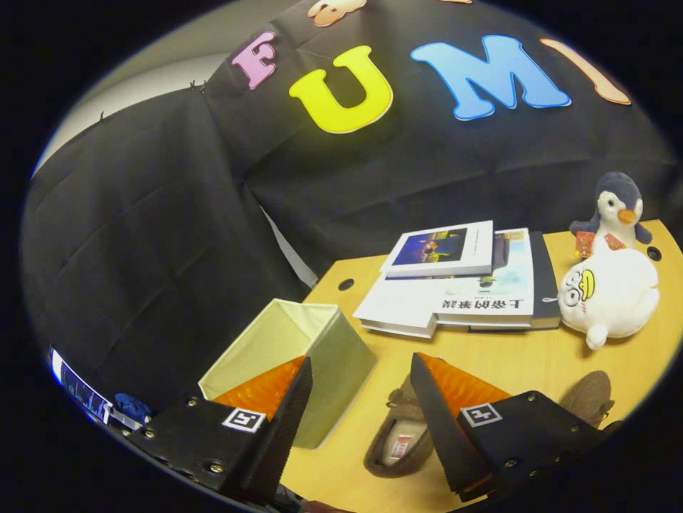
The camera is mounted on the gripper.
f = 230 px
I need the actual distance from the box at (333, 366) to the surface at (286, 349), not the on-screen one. 0.193 metres
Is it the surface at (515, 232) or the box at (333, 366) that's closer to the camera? the box at (333, 366)
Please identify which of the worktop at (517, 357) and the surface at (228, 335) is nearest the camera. the worktop at (517, 357)
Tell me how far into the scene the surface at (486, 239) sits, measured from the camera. 0.393 metres
